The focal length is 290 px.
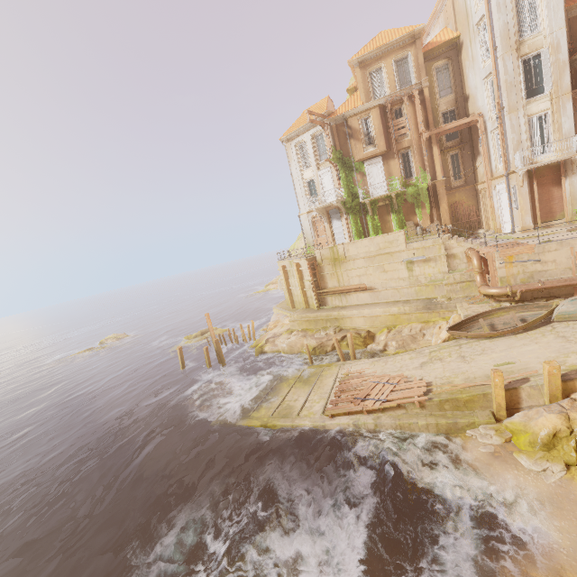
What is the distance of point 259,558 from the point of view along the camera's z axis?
969 cm

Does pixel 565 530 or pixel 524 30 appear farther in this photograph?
pixel 524 30

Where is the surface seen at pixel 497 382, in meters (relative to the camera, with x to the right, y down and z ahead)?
(8.56, 3.87, 11.84)

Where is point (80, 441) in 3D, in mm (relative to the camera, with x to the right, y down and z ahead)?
(-15577, 11454, 21625)

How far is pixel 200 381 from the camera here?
2733cm

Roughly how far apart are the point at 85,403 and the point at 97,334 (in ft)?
169

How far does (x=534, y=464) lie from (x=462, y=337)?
27.1 ft

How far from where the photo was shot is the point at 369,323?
946 inches

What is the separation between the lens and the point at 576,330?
551 inches

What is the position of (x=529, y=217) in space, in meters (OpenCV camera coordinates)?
(17.46, -5.12, 20.89)

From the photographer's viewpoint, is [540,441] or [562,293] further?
[562,293]

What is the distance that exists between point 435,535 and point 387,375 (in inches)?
324

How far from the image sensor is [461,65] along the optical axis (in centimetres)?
2461

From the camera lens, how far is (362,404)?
15.0m

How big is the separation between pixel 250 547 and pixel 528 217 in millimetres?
25948

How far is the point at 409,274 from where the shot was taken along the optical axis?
2341 cm

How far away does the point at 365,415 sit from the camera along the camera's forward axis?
14.7m

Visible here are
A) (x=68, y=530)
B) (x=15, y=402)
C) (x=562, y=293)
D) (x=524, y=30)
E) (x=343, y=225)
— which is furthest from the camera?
(x=15, y=402)

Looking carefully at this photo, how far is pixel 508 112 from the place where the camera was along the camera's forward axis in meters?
20.2

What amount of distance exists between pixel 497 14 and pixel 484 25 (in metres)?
2.29

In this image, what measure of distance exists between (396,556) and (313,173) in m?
30.1

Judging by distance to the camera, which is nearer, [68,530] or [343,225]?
[68,530]

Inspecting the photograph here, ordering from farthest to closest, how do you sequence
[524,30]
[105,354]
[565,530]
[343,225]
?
[105,354]
[343,225]
[524,30]
[565,530]
